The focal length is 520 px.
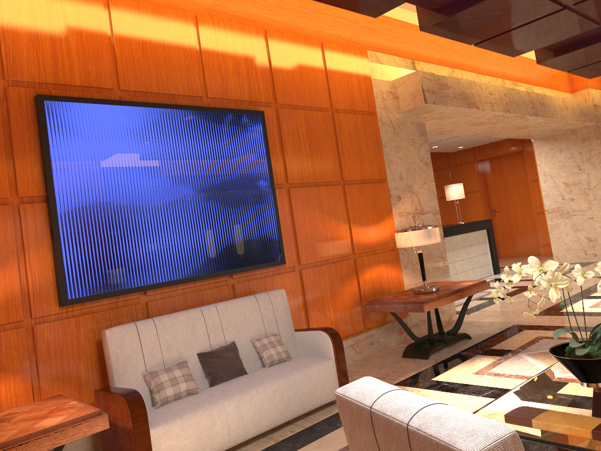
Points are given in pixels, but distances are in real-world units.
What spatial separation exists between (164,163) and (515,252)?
38.5 ft

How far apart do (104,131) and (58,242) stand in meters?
0.88

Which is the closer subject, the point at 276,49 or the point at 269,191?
the point at 269,191

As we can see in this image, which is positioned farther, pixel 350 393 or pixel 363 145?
pixel 363 145

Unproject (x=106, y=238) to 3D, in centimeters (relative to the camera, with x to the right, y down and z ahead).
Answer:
(-139, 24, 373)

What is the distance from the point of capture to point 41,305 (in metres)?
3.43

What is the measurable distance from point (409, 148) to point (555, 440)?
500cm

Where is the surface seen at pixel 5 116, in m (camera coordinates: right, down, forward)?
(-1.97, -0.59, 3.47)

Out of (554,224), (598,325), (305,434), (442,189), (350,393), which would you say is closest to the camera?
(350,393)

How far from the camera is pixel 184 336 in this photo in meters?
3.77

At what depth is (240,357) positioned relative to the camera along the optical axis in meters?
4.02

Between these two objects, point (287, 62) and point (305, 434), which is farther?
point (287, 62)

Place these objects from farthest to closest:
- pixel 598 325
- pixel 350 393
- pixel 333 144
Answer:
pixel 333 144
pixel 598 325
pixel 350 393

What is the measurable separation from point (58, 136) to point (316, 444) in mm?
2718

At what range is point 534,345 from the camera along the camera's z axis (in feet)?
16.4

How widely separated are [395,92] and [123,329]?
449 cm

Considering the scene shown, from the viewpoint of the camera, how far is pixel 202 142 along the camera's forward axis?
4.40 m

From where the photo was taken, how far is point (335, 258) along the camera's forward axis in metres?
5.38

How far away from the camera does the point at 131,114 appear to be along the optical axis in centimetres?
400

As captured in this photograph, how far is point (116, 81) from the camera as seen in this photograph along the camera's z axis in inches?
159

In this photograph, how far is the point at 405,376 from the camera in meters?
4.62

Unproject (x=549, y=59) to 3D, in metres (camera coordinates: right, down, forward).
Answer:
(3.45, -2.01, 7.23)

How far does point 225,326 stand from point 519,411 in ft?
7.73
